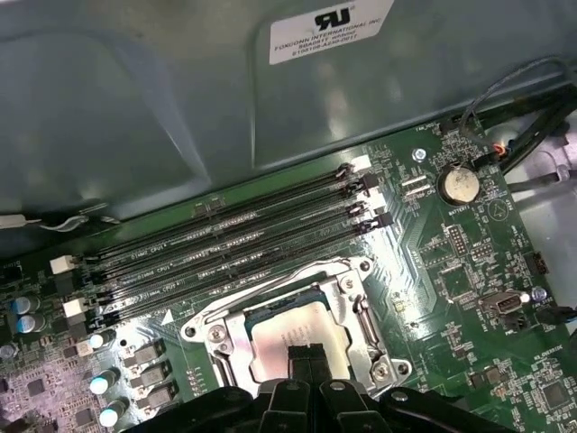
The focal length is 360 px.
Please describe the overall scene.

A green circuit board is mounted inside a grey metal case, with a processor held in a metal frame and a row of long, dark slots beside it. Small electronic components cover much of the board, and cables run along the right side. A black gripper extends into view from the bottom.

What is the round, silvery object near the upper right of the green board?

It is a coin cell battery.

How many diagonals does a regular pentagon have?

A regular pentagon has five diagonals.

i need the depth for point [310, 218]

~186 mm.

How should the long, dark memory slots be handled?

Gently, without forcing the end latches.

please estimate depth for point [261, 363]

~171 mm.

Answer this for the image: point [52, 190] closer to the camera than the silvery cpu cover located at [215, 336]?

Yes.

